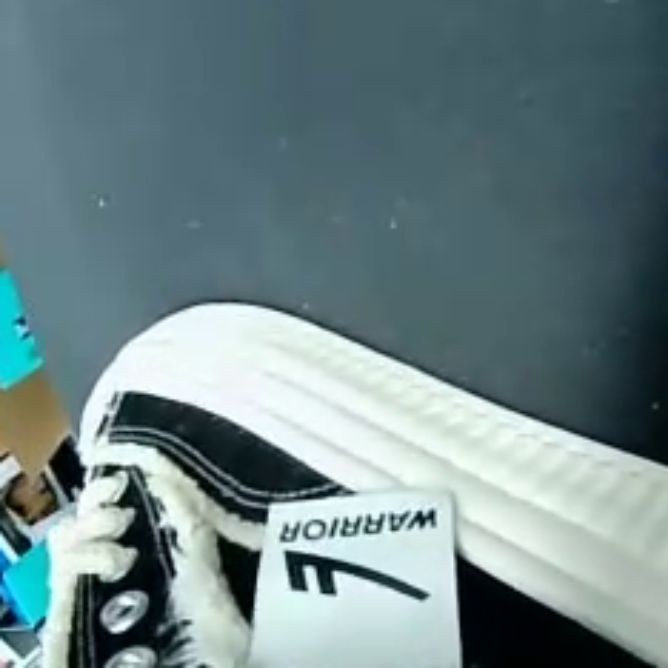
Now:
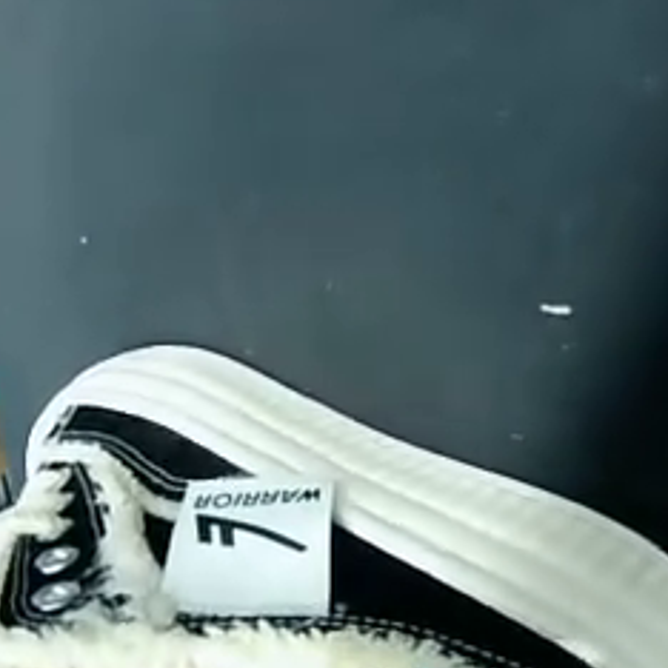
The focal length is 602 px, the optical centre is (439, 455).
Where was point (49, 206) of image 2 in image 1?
[59, 173]
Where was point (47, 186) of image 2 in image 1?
[52, 153]
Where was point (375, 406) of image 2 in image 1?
[471, 366]
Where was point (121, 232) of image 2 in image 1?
[139, 189]
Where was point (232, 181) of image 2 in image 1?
[254, 114]
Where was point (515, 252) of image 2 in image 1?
[641, 177]
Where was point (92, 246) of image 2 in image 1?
[112, 208]
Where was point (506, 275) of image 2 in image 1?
[632, 206]
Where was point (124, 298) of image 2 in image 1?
[157, 259]
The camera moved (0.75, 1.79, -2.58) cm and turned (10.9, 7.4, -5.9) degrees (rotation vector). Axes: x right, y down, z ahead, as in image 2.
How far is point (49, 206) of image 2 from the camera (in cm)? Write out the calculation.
Same point in image 1: (59, 173)
Lens distortion: too large to triangulate
Depth ≈ 23.4 cm
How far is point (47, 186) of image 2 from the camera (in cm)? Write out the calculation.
Same point in image 1: (52, 153)
Lens distortion: too large to triangulate
Depth ≈ 23.1 cm
